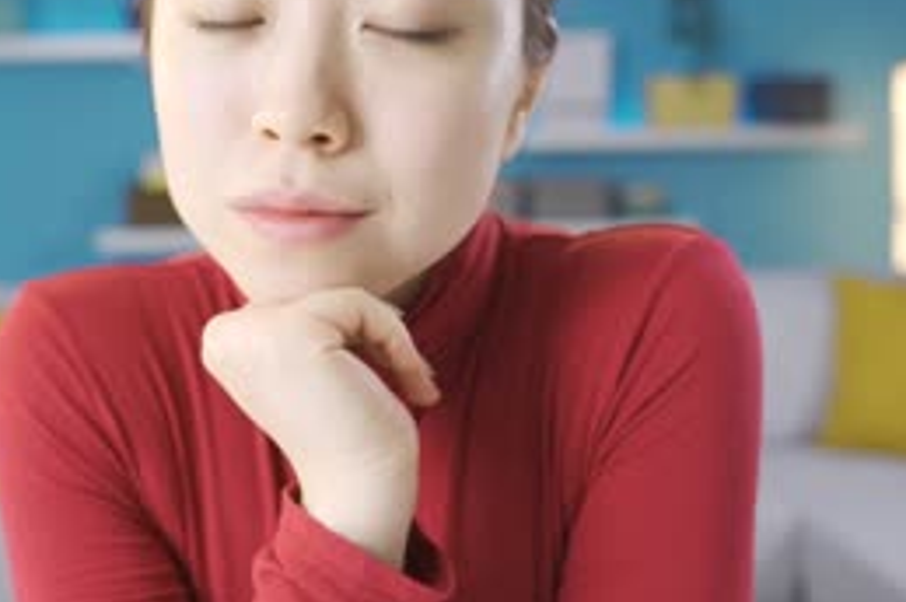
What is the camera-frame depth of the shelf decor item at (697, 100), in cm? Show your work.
Edge pixels: (646, 101), (738, 100)
True size parallel to the image plane ≈ 37.6 cm
Size in the image = √((738 - 646)² + (101 - 100)²) = 92 px
Focal length ≈ 1180 px
Distance = focal length · true size / size in the image = 1180 · 37.6 / 92 = 482.3 cm
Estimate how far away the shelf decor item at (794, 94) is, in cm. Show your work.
Edge pixels: (745, 96), (832, 98)
True size parallel to the image plane ≈ 35.5 cm
Size in the image = √((832 - 745)² + (98 - 96)²) = 87 px
Distance = focal length · true size / size in the image = 1180 · 35.5 / 87 = 481.5 cm
